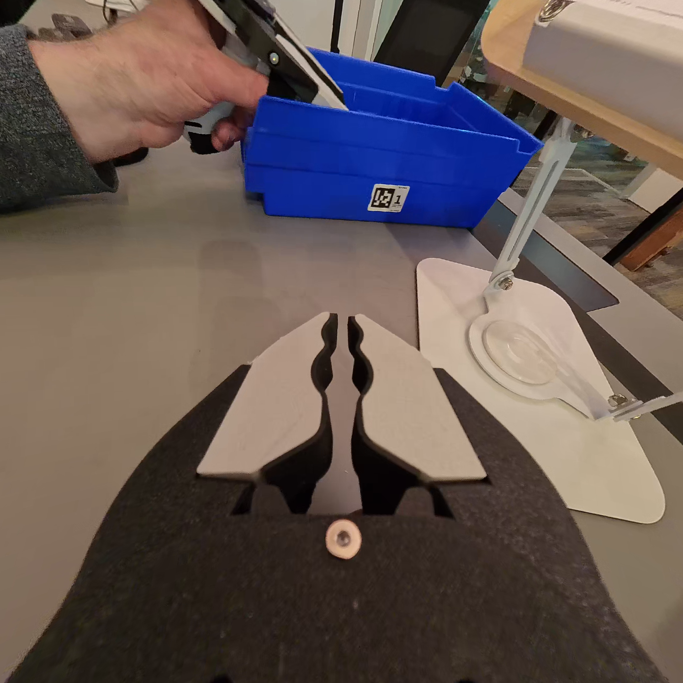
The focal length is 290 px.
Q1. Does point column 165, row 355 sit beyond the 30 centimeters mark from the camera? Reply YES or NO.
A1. NO.

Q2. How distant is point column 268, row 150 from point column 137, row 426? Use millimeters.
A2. About 232 millimeters.

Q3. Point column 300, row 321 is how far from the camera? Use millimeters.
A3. About 225 millimeters.

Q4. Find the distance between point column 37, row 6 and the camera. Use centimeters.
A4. About 73.3 centimeters.

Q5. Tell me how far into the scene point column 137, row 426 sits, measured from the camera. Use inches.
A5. About 6.2 inches.

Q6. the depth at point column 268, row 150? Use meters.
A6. About 0.244 meters.

